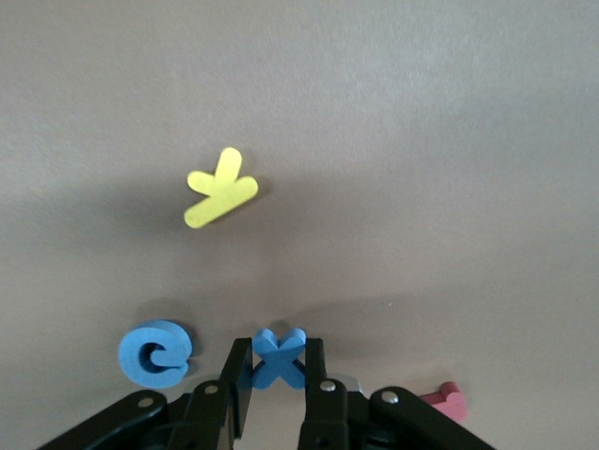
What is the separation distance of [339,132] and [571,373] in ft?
0.542

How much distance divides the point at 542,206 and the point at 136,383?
20.8 centimetres

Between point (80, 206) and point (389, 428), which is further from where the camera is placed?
point (80, 206)

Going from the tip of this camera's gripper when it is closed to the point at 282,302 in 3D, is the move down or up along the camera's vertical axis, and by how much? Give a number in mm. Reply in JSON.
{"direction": "up", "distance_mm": 25}

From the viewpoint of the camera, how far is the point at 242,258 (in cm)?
16.3

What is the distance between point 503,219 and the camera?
6.33 inches

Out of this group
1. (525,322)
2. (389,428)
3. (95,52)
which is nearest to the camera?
(389,428)

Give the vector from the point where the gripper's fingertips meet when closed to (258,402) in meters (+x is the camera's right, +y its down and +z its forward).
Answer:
(-0.010, 0.028, 0.015)

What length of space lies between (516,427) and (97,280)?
0.720 ft

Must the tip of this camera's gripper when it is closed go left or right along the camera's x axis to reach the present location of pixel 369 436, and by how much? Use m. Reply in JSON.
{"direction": "right", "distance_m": 0.031}

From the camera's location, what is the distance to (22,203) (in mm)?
157

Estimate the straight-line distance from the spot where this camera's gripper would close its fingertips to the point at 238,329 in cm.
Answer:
2.3

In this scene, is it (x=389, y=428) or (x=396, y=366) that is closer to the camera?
(x=389, y=428)

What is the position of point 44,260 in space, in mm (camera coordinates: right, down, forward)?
(-116, 15, 162)

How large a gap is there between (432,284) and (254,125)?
10.7cm

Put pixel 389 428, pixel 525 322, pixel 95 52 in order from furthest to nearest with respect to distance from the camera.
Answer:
pixel 525 322, pixel 95 52, pixel 389 428

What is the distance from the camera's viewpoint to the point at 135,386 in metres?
0.177

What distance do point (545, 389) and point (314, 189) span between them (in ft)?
0.505

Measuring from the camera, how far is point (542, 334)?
0.173 metres

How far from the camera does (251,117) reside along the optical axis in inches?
5.91

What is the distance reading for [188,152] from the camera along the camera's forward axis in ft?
0.502

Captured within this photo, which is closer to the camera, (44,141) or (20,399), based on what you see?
(44,141)

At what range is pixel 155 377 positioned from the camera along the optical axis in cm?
16.7

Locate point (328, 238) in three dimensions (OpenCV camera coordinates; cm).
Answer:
(1.2, 0.5, 16.1)

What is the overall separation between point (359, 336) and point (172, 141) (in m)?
0.122

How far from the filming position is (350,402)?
115 mm

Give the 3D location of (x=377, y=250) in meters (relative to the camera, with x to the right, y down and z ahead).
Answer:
(0.034, 0.011, 0.163)
